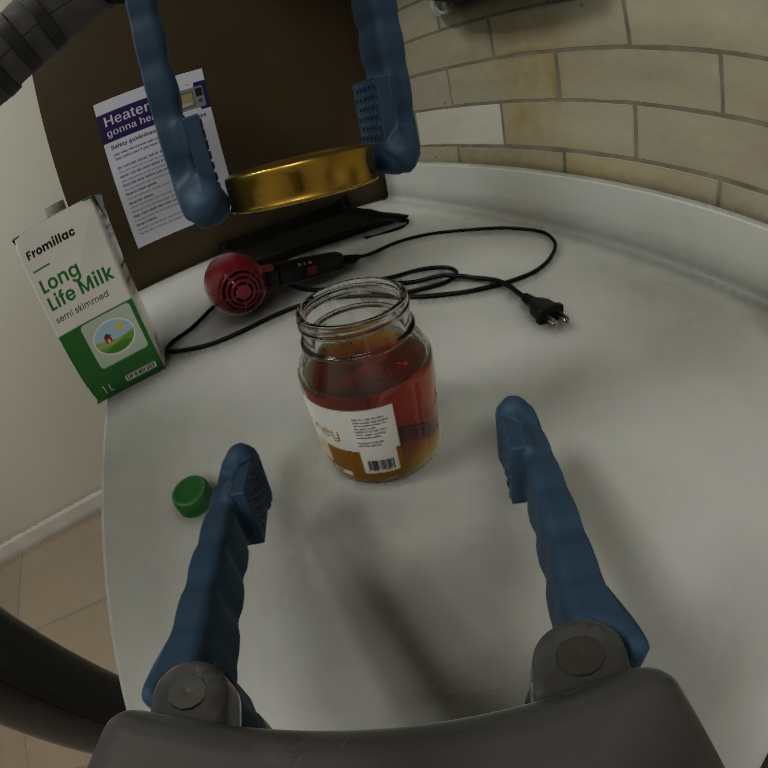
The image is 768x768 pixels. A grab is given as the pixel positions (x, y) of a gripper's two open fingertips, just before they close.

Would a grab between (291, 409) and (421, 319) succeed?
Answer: Yes

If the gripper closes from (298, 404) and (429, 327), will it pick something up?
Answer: Yes

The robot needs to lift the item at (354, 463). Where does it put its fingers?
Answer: [[289, 406], [421, 320]]

